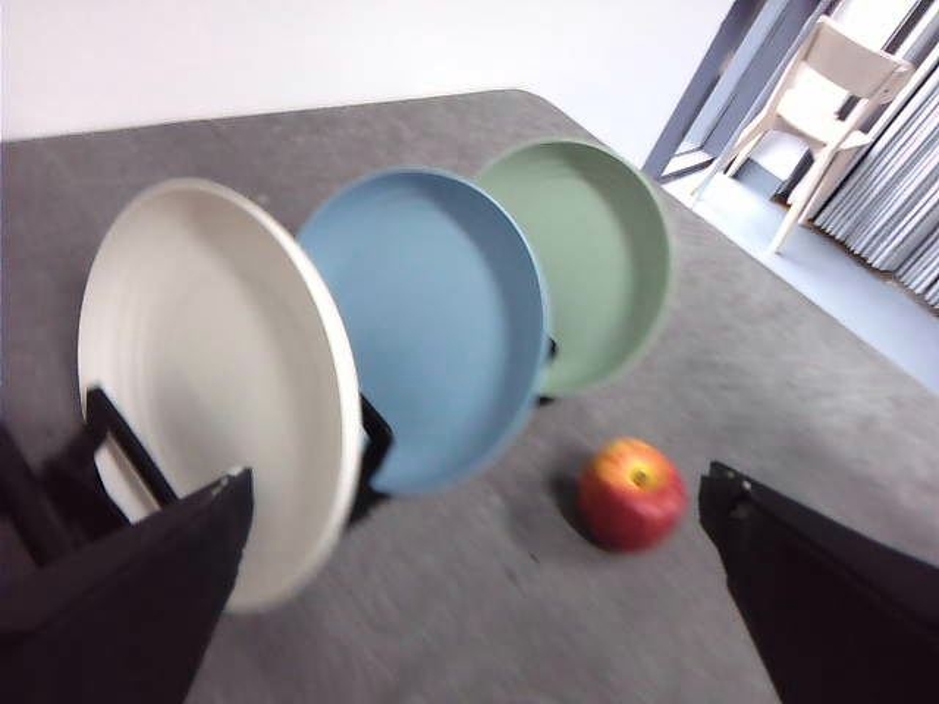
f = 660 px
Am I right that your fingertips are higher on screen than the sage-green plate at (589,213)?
No.
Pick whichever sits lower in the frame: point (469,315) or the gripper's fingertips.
In the frame, the gripper's fingertips appear lower than point (469,315).
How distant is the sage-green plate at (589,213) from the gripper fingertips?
The fingertips are 43.7 cm from the sage-green plate at (589,213).
